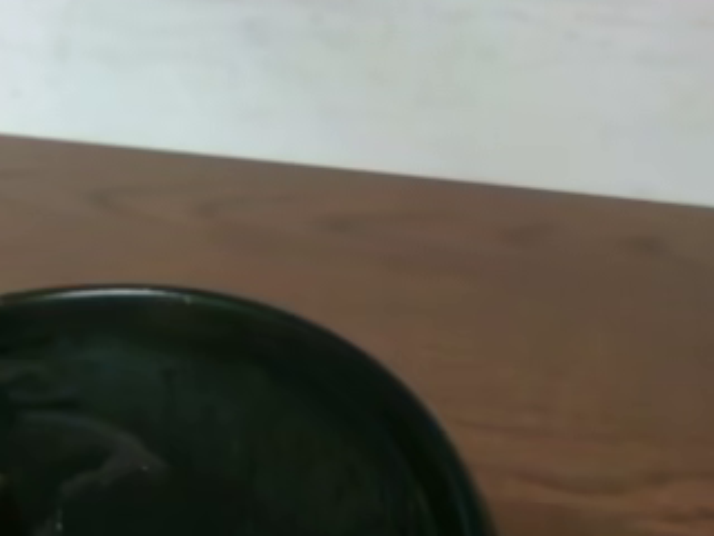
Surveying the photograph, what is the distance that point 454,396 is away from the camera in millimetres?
374

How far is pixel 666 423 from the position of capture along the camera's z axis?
36.0cm

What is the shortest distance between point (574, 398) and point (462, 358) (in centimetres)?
6.3

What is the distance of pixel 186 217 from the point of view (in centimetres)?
54.1

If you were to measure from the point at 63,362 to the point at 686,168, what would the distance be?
0.470 meters

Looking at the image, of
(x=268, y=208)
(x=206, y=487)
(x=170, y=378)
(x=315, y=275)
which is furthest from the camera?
(x=268, y=208)

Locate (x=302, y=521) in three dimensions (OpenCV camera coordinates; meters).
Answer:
(-0.022, 0.103, 0.295)

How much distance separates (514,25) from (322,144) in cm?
18.5

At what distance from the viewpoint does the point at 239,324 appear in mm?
398

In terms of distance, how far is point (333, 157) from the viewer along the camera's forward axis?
62.7 centimetres

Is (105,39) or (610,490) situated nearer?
(610,490)

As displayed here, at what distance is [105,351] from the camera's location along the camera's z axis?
387mm

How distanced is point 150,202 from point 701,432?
0.412 m

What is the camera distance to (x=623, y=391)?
14.95 inches

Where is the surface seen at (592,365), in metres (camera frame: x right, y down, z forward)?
(0.130, 0.053, 0.398)

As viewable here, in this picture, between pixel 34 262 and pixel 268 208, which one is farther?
pixel 268 208

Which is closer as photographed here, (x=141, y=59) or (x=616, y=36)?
(x=616, y=36)

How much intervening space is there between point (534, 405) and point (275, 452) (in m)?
0.134

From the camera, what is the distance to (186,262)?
486 mm

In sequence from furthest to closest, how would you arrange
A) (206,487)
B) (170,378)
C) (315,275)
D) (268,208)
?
(268,208)
(315,275)
(170,378)
(206,487)

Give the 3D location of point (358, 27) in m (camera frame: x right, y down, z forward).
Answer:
(0.001, -0.190, 0.570)

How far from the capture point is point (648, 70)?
537 millimetres

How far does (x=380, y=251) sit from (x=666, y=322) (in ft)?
0.618
